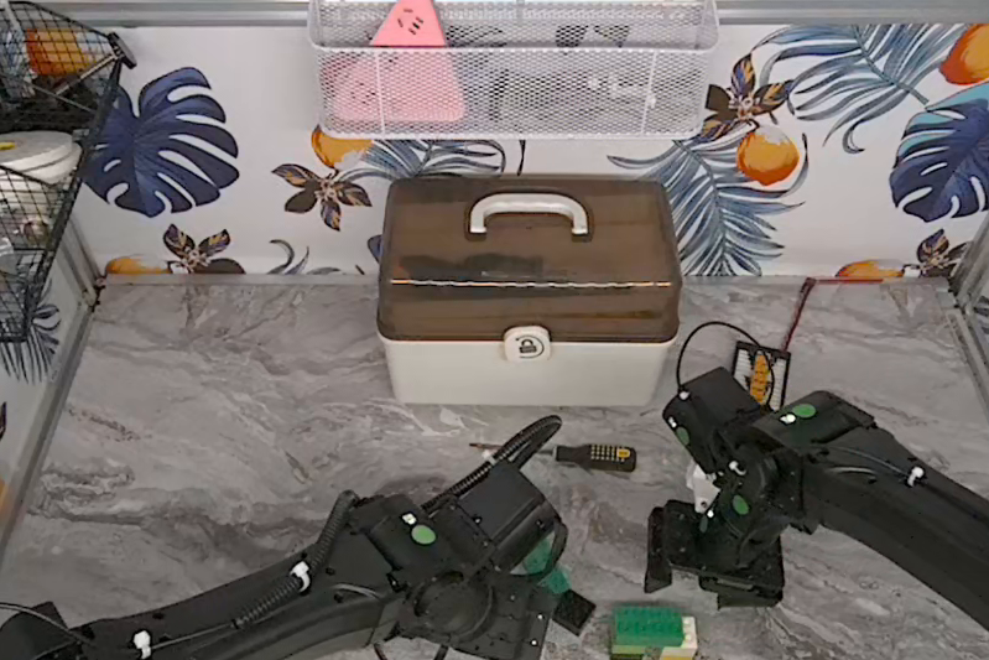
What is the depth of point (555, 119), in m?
0.925
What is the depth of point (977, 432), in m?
1.084
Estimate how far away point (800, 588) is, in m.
0.960
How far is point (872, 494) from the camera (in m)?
0.568
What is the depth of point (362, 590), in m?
0.542
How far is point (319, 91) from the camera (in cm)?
96.6
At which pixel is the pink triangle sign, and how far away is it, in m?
(406, 65), 0.946 m
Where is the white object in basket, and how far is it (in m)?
(25, 162), 0.819 m
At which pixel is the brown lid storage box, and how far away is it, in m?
(492, 291), 0.945 m
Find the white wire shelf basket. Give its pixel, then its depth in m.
(521, 58), 0.954 m
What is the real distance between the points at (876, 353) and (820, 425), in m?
0.603
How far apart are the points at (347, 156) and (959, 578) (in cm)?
84.1
